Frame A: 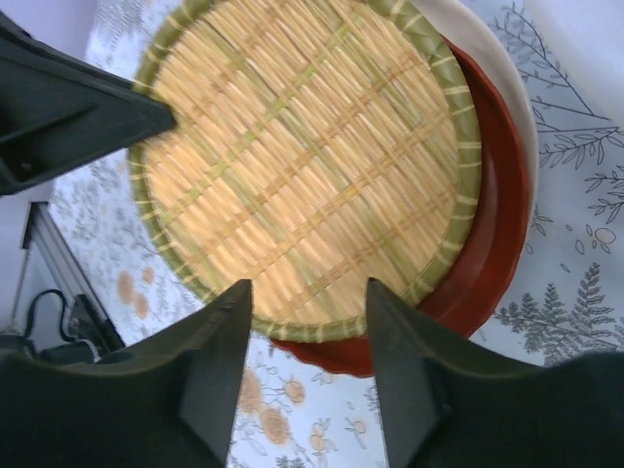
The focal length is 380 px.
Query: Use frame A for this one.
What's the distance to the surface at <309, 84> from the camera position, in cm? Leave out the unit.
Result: 17.7
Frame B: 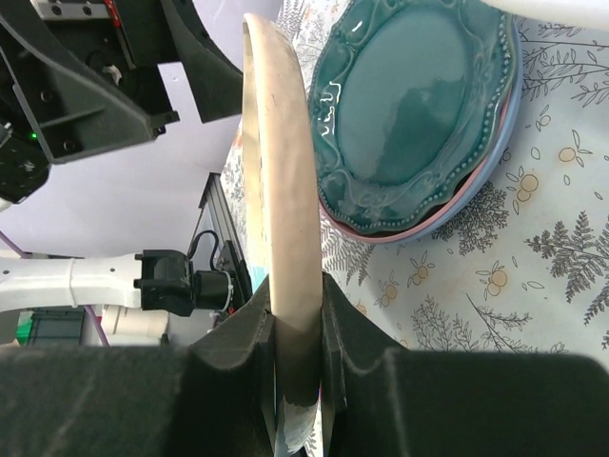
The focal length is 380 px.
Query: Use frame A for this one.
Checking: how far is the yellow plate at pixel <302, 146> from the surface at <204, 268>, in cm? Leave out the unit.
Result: 8.9
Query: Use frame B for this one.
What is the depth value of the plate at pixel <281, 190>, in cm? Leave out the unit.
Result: 10.0
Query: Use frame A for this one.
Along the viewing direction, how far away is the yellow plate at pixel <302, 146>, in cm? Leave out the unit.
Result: 18.7
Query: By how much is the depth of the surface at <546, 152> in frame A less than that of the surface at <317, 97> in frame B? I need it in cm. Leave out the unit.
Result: 16.7
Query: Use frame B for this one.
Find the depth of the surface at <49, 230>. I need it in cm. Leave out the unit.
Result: 77.8
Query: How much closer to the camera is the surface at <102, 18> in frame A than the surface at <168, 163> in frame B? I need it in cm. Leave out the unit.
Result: 29.0
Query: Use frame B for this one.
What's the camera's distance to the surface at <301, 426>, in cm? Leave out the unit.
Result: 11.6
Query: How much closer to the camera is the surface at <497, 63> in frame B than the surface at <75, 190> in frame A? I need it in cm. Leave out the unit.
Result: 32.8
